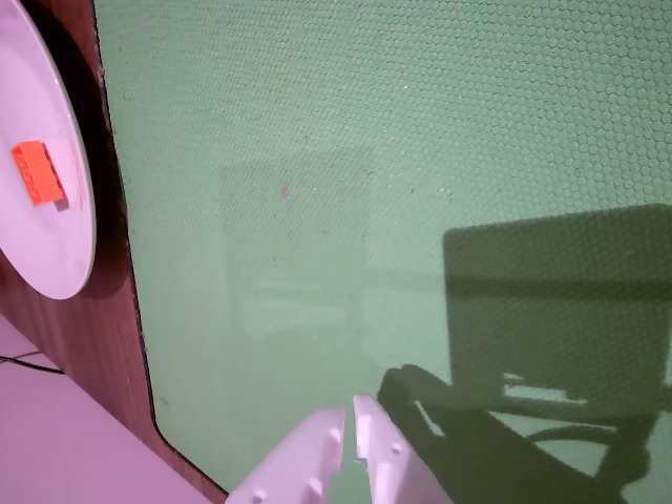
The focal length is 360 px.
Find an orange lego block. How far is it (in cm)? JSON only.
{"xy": [32, 156], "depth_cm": 21.3}
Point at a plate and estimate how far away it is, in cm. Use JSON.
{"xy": [47, 238], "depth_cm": 26.4}
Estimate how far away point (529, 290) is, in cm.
9.9
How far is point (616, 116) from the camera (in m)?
0.078
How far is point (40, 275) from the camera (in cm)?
26.8
